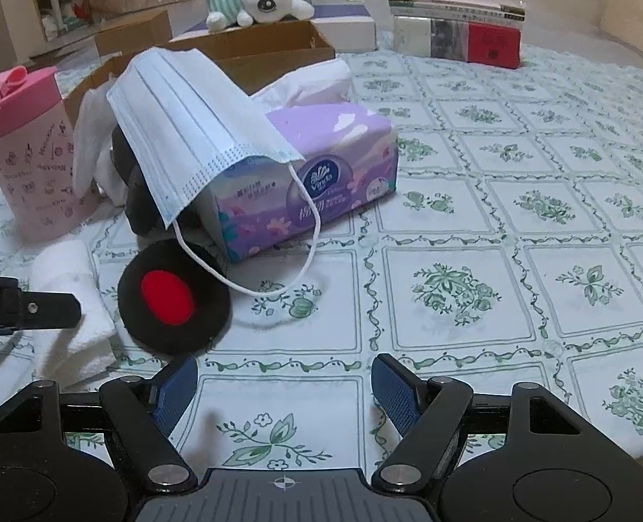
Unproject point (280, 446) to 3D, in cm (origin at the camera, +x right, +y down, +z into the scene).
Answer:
(-1.7, 8.3, 16.3)

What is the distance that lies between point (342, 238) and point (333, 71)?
0.124 metres

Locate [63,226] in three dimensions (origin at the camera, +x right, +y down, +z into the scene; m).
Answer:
(-0.221, -0.031, 0.289)

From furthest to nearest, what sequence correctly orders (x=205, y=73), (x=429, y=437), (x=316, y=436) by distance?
(x=205, y=73)
(x=316, y=436)
(x=429, y=437)

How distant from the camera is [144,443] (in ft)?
0.205

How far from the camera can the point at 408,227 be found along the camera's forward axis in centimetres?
26.5

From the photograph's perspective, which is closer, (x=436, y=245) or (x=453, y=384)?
(x=453, y=384)

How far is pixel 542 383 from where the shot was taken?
0.579 ft

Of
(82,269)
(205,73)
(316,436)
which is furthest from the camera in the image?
(205,73)

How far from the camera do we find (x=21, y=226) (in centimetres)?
27.8

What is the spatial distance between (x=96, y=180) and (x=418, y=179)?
0.272 meters

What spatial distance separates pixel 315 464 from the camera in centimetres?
15.5

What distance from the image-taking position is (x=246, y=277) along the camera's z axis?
239 mm

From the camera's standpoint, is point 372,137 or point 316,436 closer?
point 316,436

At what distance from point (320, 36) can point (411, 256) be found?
0.368m

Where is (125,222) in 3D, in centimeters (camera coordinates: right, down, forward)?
(-15.6, -3.2, 29.0)

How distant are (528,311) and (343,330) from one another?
4.35 inches

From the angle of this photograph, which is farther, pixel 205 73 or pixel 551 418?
pixel 205 73

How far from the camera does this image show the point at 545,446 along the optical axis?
60 millimetres

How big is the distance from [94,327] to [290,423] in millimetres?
112

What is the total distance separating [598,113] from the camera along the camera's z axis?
1.424 ft

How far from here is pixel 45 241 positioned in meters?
0.285

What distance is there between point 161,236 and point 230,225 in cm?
8.3
